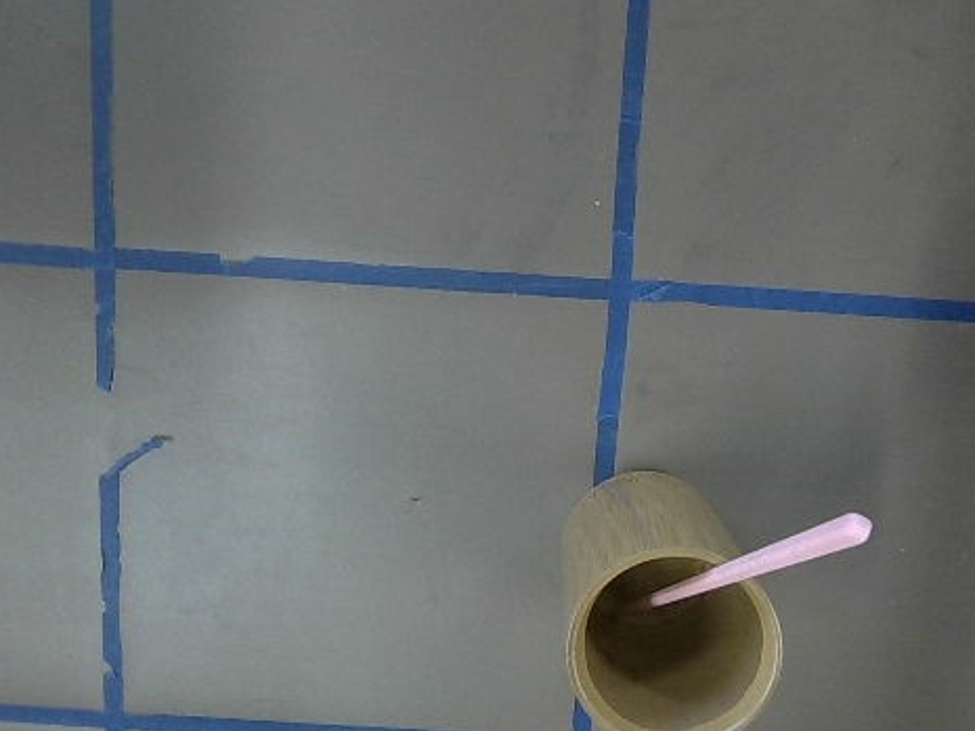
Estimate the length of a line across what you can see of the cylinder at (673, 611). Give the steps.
Real span ≈ 7.5 cm
Edges: (571, 616), (772, 607)
Span in pixels = √((772 − 571)² + (616 − 607)²) = 201 px
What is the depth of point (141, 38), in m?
0.443
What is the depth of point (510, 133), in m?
0.451
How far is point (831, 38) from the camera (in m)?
0.442
